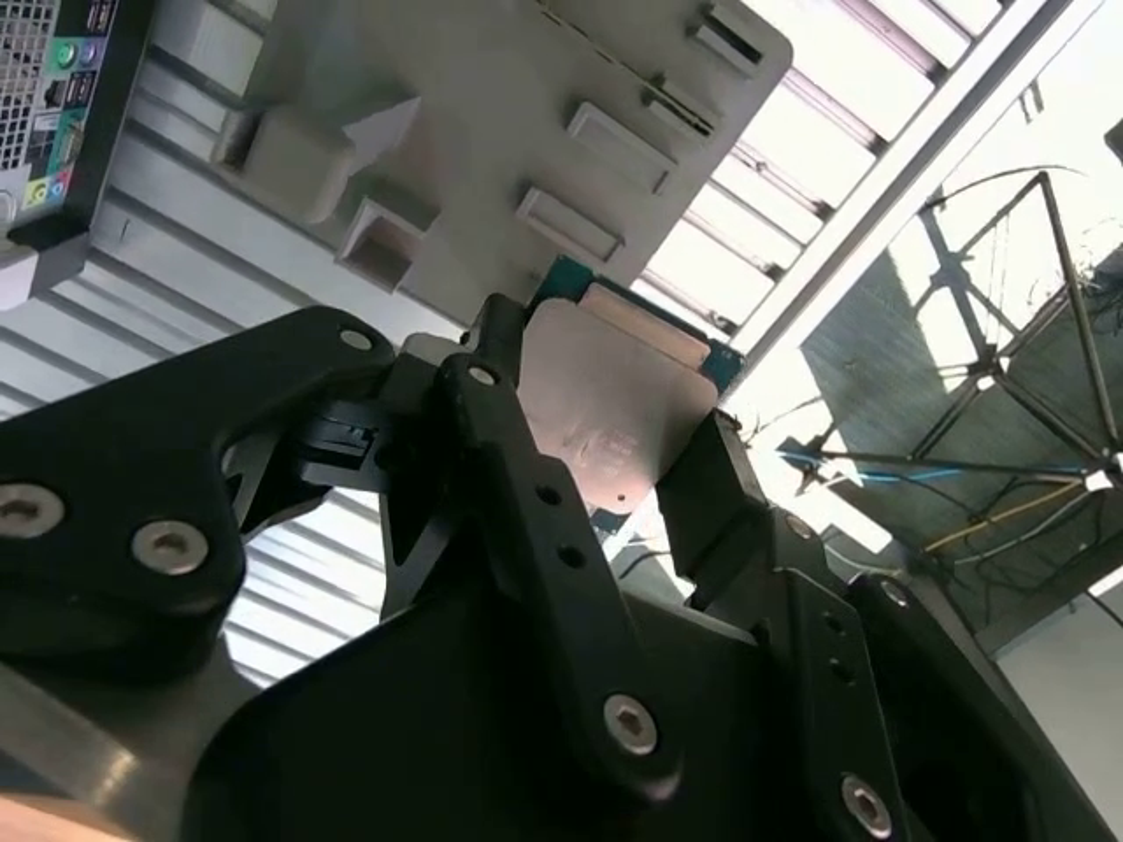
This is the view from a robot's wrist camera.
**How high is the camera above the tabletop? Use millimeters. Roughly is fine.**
roughly 374 mm

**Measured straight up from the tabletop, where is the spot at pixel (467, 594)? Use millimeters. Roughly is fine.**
roughly 318 mm

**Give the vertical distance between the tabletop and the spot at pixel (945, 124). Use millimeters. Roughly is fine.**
roughly 0 mm

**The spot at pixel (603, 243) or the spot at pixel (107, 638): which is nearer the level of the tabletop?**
the spot at pixel (603, 243)

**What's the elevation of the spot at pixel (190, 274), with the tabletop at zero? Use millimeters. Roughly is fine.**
roughly 0 mm

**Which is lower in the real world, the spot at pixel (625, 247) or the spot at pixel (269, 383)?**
the spot at pixel (625, 247)

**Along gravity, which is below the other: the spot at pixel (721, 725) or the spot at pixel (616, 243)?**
the spot at pixel (616, 243)

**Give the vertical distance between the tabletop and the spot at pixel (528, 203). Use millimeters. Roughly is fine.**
roughly 17 mm

